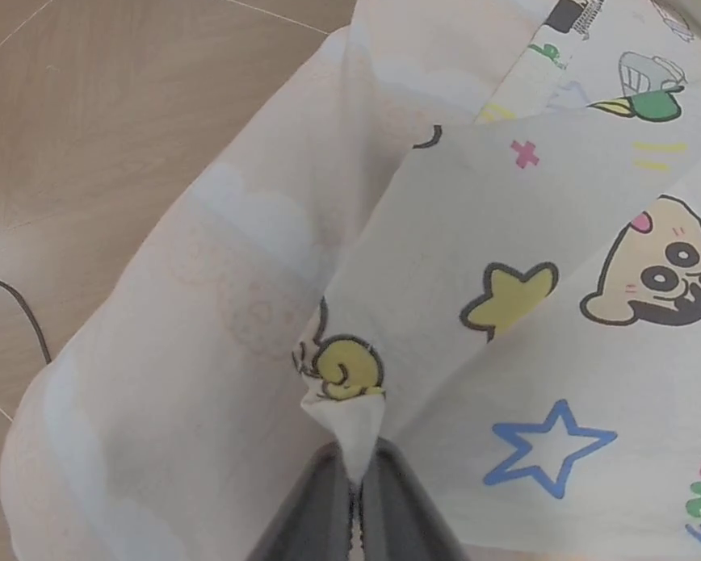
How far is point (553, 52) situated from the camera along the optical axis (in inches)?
5.27

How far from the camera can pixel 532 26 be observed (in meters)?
0.140

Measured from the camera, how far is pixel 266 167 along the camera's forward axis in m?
0.123

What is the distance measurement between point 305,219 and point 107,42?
837mm

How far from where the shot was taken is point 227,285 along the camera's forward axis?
109mm

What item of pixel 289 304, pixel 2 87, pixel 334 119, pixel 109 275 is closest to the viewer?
pixel 289 304

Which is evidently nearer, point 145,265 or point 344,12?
point 145,265

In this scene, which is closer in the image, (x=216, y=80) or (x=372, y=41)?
(x=372, y=41)

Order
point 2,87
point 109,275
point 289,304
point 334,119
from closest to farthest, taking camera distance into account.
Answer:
point 289,304 → point 334,119 → point 109,275 → point 2,87

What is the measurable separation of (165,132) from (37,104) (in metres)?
0.286

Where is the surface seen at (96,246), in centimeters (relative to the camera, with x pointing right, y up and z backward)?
(-36.2, 4.1, -54.2)

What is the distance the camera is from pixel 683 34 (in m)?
0.146

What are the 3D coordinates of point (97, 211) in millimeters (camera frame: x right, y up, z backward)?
(-376, 95, -557)

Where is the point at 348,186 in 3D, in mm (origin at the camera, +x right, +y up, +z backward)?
(-1, 27, -117)

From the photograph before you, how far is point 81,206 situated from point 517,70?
632 mm

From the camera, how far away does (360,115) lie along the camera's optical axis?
0.416 ft

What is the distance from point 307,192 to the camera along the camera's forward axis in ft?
0.384

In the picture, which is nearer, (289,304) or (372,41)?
(289,304)

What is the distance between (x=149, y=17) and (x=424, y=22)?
811mm

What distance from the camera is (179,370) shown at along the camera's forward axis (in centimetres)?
10.2

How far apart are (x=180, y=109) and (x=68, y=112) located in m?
0.213

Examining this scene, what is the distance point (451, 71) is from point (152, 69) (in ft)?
2.336

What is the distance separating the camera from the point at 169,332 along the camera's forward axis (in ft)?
0.346
